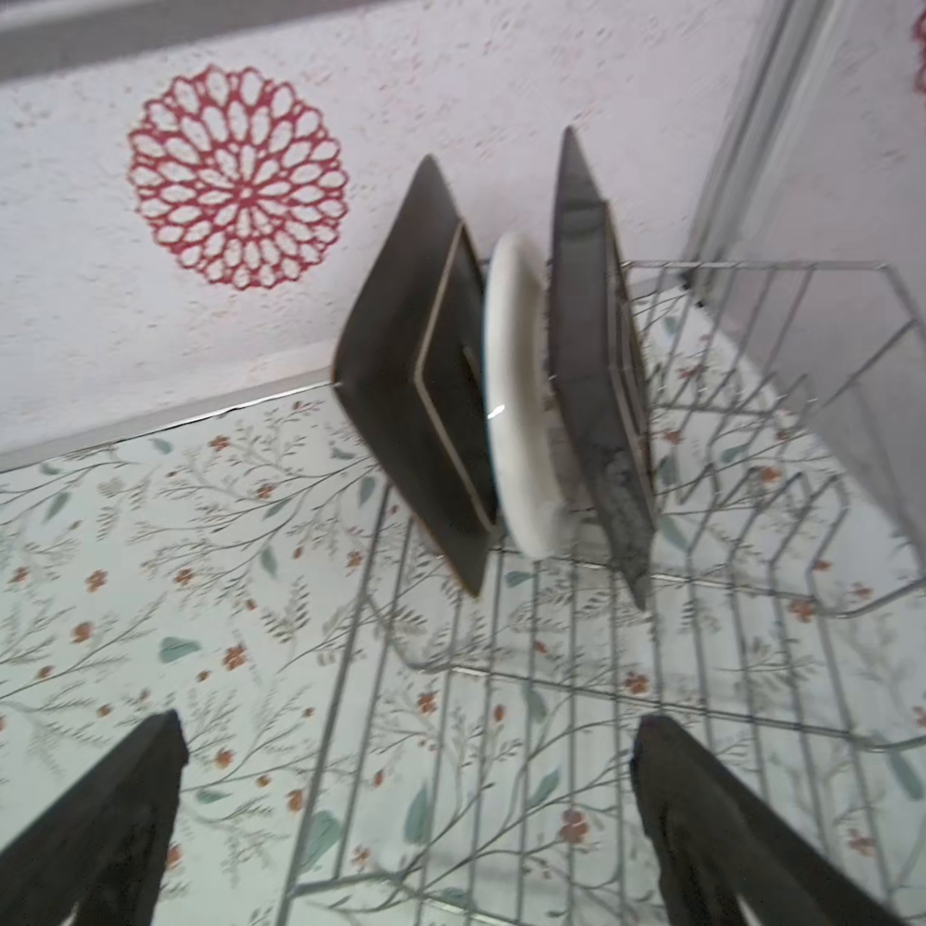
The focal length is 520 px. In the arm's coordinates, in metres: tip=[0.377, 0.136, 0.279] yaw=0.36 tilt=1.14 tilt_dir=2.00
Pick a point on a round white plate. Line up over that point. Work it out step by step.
Round white plate: pixel (514, 384)
Spot straight below the gripper: (475, 844)
Error right in the picture ~ 0.042 m
Error up in the picture ~ 0.167 m
Picture right, in the arm's axes = (cos(yaw), sin(yaw)) = (cos(0.36), sin(0.36)) = (0.936, 0.352)
Picture up, in the arm's axes = (-sin(yaw), cos(yaw)) = (-0.352, 0.936)
Move = error right * picture right + error up * picture up = 0.042 * (0.936, 0.352) + 0.167 * (-0.352, 0.936) = (-0.019, 0.171) m
Goal = tip + move = (0.377, 0.136) + (-0.019, 0.171) = (0.358, 0.307) m
Length of the move = sqrt((-0.019)**2 + 0.171**2) = 0.172 m
Already lined up (within 0.02 m)? 0.172 >= 0.02, so no
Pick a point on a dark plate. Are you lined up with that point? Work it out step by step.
Dark plate: pixel (398, 384)
Spot straight below the gripper: (475, 844)
Error right in the picture ~ -0.013 m
Error up in the picture ~ 0.149 m
Picture right, in the arm's axes = (cos(yaw), sin(yaw)) = (cos(0.36), sin(0.36)) = (0.936, 0.352)
Picture up, in the arm's axes = (-sin(yaw), cos(yaw)) = (-0.352, 0.936)
Move = error right * picture right + error up * picture up = -0.013 * (0.936, 0.352) + 0.149 * (-0.352, 0.936) = (-0.065, 0.135) m
Goal = tip + move = (0.377, 0.136) + (-0.065, 0.135) = (0.312, 0.271) m
Length of the move = sqrt((-0.065)**2 + 0.135**2) = 0.150 m
Lined up (within 0.02 m)? 0.150 >= 0.02, so no
